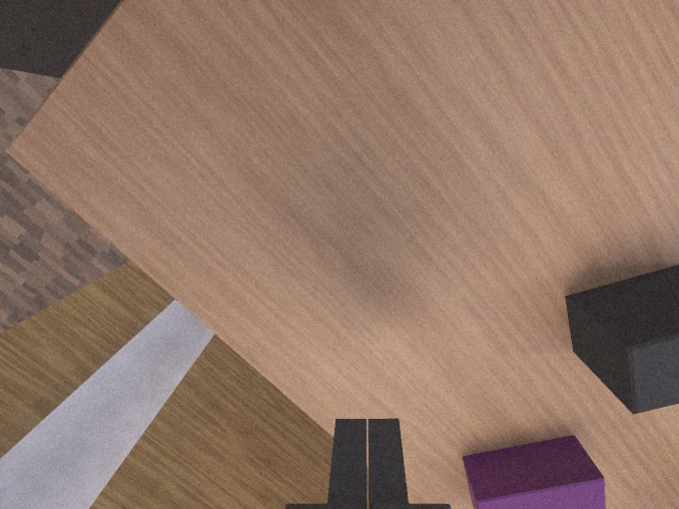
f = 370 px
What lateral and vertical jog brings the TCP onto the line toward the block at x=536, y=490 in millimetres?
87 mm right / 65 mm down.
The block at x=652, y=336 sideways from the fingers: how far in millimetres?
108 mm right.
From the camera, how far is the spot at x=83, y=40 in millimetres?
About 242 mm.
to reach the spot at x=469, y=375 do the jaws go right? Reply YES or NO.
YES.
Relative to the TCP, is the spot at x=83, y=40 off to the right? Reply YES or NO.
NO.
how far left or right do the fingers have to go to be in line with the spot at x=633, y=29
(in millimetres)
102 mm right.
